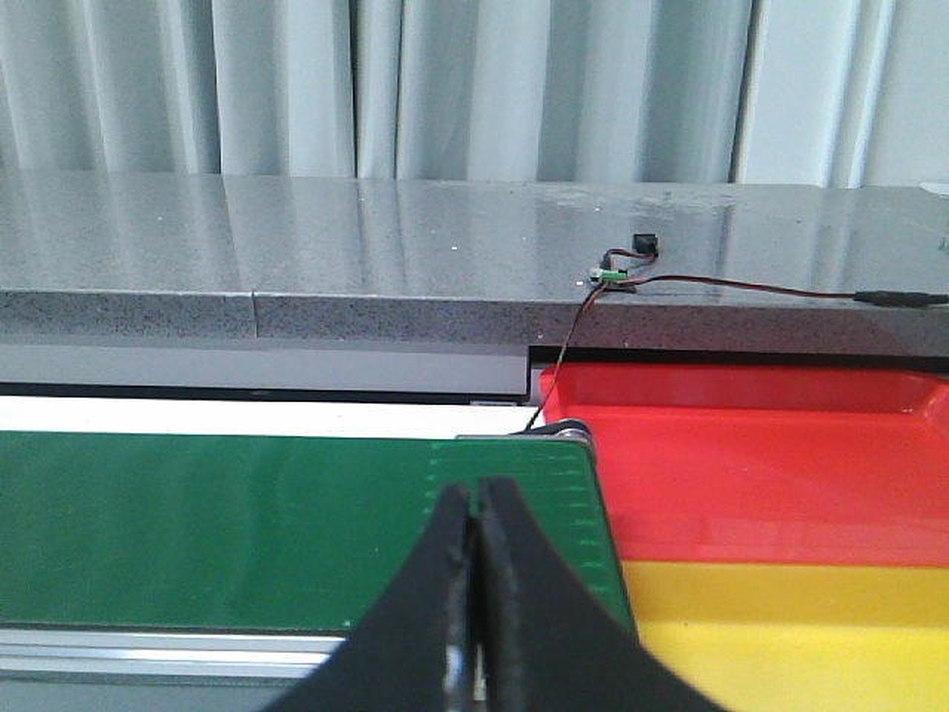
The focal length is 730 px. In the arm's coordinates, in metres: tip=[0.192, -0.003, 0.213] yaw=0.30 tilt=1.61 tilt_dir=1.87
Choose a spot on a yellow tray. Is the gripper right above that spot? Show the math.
Yellow tray: at (765, 637)
Where the gripper would land: below the image
Gap right in the image: about 0.139 m
Gap up in the image: about 0.202 m
Image right, in the arm's axes = (cos(yaw), sin(yaw)) = (cos(0.30), sin(0.30)) = (0.955, 0.296)
Image up, in the arm's axes = (-sin(yaw), cos(yaw)) = (-0.296, 0.955)
Move = gap right * image right + gap up * image up = 0.139 * (0.955, 0.296) + 0.202 * (-0.296, 0.955) = (0.073, 0.234) m
New position = tip + move = (0.192, -0.003) + (0.073, 0.234) = (0.265, 0.231) m
Length of the move = sqrt(0.073^2 + 0.234^2) = 0.245 m
Lined up (within 0.02 m)? 0.245 >= 0.02, so no
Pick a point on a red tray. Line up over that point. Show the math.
Red tray: at (730, 463)
Where the gripper would land: below the image
Gap right in the image: about 0.177 m
Gap up in the image: about 0.368 m
Image right, in the arm's axes = (cos(yaw), sin(yaw)) = (cos(0.30), sin(0.30)) = (0.955, 0.296)
Image up, in the arm's axes = (-sin(yaw), cos(yaw)) = (-0.296, 0.955)
Move = gap right * image right + gap up * image up = 0.177 * (0.955, 0.296) + 0.368 * (-0.296, 0.955) = (0.060, 0.404) m
New position = tip + move = (0.192, -0.003) + (0.060, 0.404) = (0.252, 0.401) m
Length of the move = sqrt(0.060^2 + 0.404^2) = 0.408 m
Already lined up (within 0.02 m)? 0.408 >= 0.02, so no
